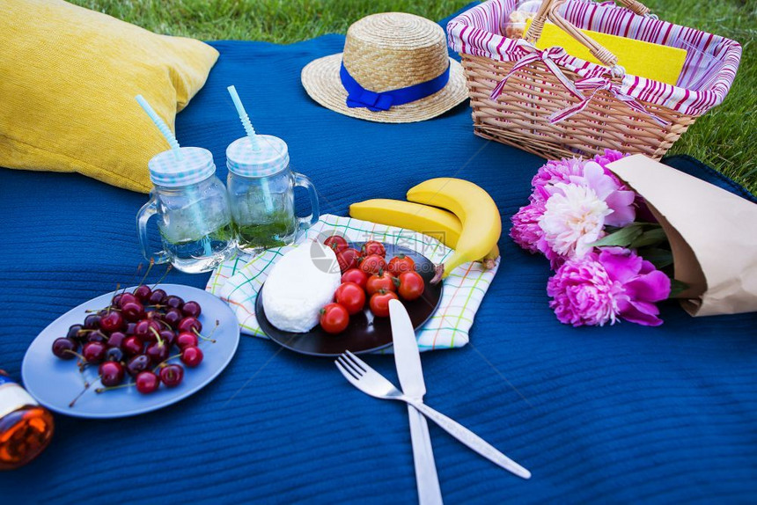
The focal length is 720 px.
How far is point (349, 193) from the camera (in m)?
0.990
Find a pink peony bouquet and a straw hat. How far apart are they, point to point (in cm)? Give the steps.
Pink peony bouquet: pixel (596, 245), depth: about 78.0 cm
Straw hat: pixel (388, 70), depth: about 116.0 cm
Difference in the image plane: about 35.9 cm
Depth difference = 116.0 - 78.0 = 38.0 cm
Straight-line distance = sqrt(difference in the image plane^2 + depth difference^2) = sqrt(35.9^2 + 38.0^2) = 52.3 cm
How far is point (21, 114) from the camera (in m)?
0.944
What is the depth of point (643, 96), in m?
0.872
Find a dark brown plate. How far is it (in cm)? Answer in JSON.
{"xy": [361, 321], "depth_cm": 77.2}
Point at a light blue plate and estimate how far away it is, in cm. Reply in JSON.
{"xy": [125, 400], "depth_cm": 68.3}
